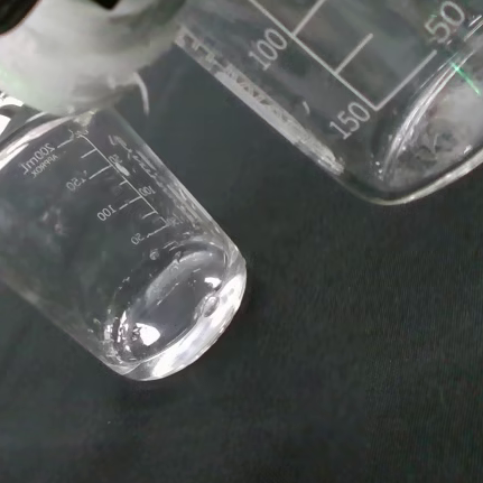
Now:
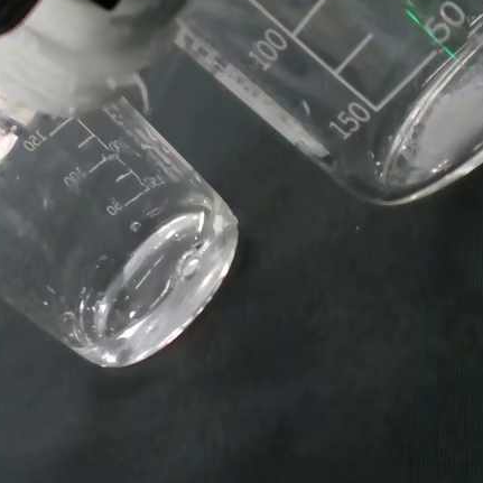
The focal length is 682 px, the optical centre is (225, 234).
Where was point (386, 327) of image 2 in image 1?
[373, 379]
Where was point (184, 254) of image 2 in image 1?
[205, 295]
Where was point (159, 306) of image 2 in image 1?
[182, 338]
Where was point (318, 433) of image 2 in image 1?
[319, 459]
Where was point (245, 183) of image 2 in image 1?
[252, 223]
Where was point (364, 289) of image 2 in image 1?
[357, 343]
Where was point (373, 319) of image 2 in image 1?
[363, 371]
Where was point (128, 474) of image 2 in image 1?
[158, 475]
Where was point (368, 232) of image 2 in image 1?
[360, 293]
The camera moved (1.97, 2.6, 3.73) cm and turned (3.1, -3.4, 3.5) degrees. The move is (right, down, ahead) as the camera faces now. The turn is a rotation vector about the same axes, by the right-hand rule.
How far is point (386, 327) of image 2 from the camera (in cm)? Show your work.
Match in image 1: (373, 379)
Lens distortion: small
Corrected for the turn = (373, 379) rotated by (-3.1, 3.4, -3.5) degrees = (428, 410)
Parallax in y = 410 - 327 = 83 px
Pixels from centre = 410 - 234 = 176 px
Depth = (focal length · move down - pixels from centre · move ahead) / parallax = (682 · 2.6 - 176 · 3.73) / 83 = (1773.2 - 656.48) / 83 = 1116.72 / 83 = 13.5 cm
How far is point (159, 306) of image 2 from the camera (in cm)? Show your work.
Match in image 1: (182, 338)
Lens distortion: small
Corrected for the turn = (182, 338) rotated by (-3.1, 3.4, -3.5) degrees = (230, 377)
Parallax in x = 230 - 159 = 71 px
Pixels from centre = 230 - 225 = 5 px
Depth = (focal length · move right - pixels from centre · move ahead) / parallax = (682 · 1.97 - 5 · 3.73) / 71 = (1343.54 - 18.65) / 71 = 1324.89 / 71 = 18.7 cm
